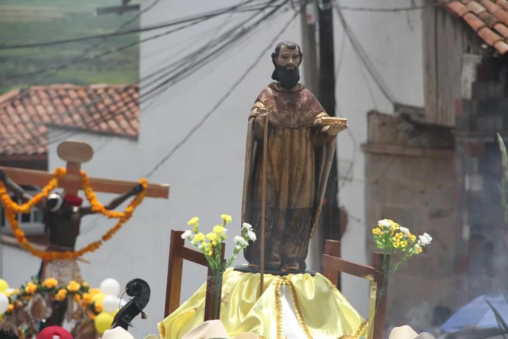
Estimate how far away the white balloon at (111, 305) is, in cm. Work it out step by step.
Endpoints: (110, 295), (110, 313)
Actual size: about 14.7 cm
Size in pixels = 313 - 295 = 18 px
Focal length: about 2160 px
Distance = focal length * actual size / size in pixels = 2160 * 14.7 / 18 = 1764.0 cm
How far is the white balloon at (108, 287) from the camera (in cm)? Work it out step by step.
Endpoints: (99, 287), (120, 287)
Actual size: about 17.9 cm
Size in pixels = 120 - 99 = 21 px
Distance = focal length * actual size / size in pixels = 2160 * 17.9 / 21 = 1841.1 cm
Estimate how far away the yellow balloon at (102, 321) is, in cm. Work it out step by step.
Endpoints: (102, 311), (102, 333)
Actual size: about 17.4 cm
Size in pixels = 333 - 311 = 22 px
Distance = focal length * actual size / size in pixels = 2160 * 17.4 / 22 = 1708.4 cm
